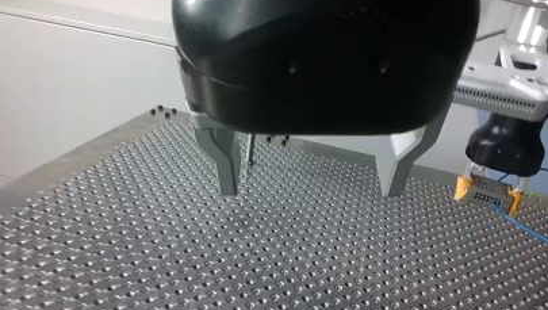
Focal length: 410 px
Which is nearest the camera out of the spot at pixel (20, 118) and the spot at pixel (506, 69)? Return JSON.
=> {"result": "spot at pixel (506, 69)"}
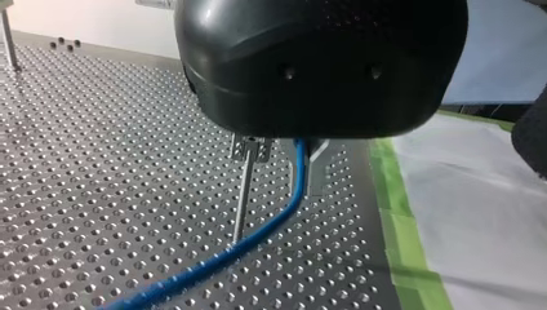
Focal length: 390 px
Which is nearest the camera out of the spot at pixel (147, 180) and the spot at pixel (142, 287)? Return JSON.
=> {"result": "spot at pixel (142, 287)"}
